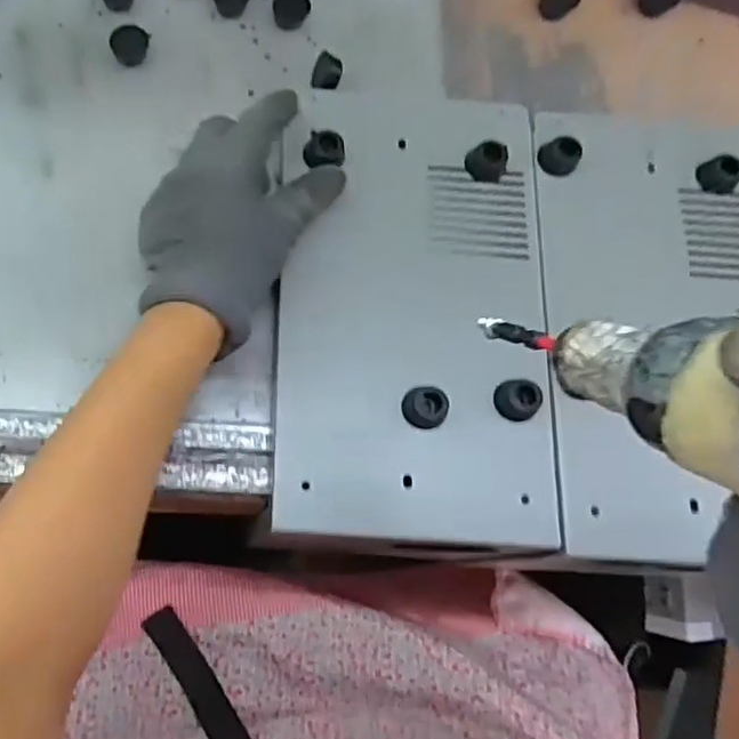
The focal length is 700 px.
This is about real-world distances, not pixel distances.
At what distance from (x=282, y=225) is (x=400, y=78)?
0.168 meters

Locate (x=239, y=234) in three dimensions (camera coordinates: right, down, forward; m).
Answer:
(-0.070, -0.070, 0.359)

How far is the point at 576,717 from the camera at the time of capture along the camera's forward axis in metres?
0.535

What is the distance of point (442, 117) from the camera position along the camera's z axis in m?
0.466

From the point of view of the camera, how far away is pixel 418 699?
52.1cm

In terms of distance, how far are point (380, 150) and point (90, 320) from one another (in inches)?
8.06

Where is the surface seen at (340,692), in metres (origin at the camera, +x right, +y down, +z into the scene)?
(-0.026, 0.240, 0.518)

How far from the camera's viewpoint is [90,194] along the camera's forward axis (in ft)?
1.321

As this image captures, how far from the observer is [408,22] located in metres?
0.493

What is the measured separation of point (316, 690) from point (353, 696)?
27 mm

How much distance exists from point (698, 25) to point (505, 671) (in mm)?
475

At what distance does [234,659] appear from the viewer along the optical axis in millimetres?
491

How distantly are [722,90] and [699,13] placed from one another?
0.200ft

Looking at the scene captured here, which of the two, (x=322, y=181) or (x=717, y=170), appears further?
(x=717, y=170)

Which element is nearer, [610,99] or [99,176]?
[99,176]

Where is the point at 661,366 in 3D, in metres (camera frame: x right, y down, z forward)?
(0.072, 0.000, 0.204)

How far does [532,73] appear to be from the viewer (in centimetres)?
50.2

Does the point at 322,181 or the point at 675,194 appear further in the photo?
the point at 675,194

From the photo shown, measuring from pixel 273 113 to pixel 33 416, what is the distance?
21.9 centimetres

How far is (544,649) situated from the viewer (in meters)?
0.578

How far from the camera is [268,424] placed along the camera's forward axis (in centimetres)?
39.5
